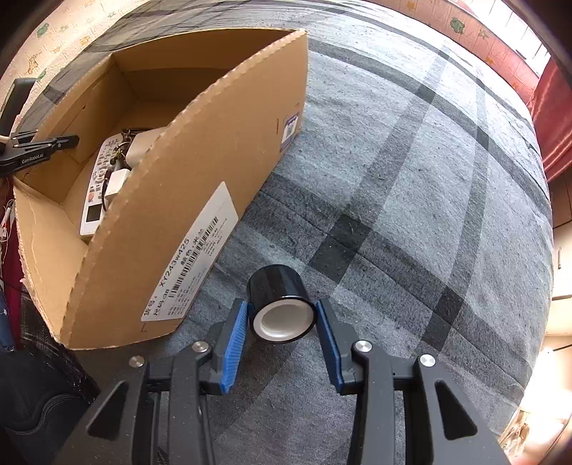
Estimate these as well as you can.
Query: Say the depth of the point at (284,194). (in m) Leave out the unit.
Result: 0.183
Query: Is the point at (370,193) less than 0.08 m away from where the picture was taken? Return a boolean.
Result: false
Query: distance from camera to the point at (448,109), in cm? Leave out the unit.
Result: 21.3
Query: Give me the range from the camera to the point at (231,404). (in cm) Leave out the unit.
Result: 13.9
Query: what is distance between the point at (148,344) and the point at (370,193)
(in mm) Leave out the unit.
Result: 237
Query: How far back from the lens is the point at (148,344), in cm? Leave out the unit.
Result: 15.3
